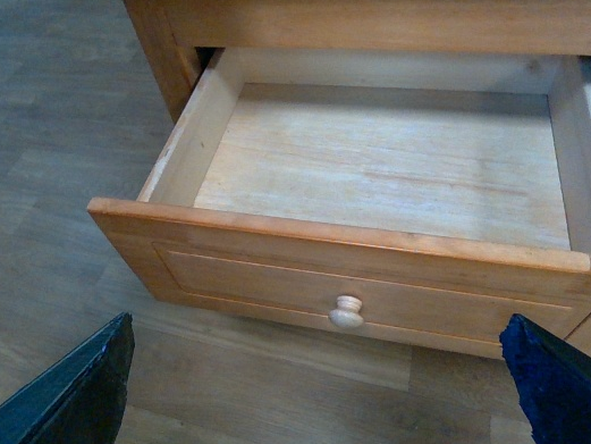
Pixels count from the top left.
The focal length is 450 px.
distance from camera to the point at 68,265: 31 in
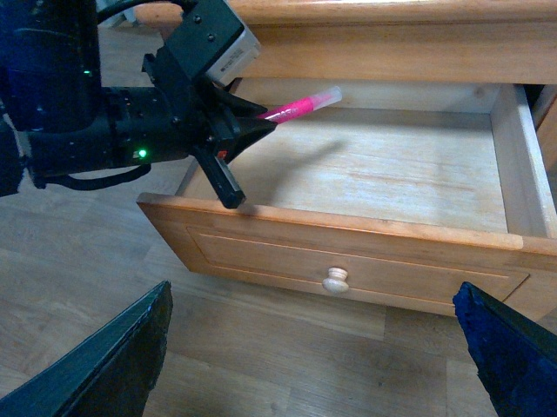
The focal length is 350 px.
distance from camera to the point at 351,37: 13 in
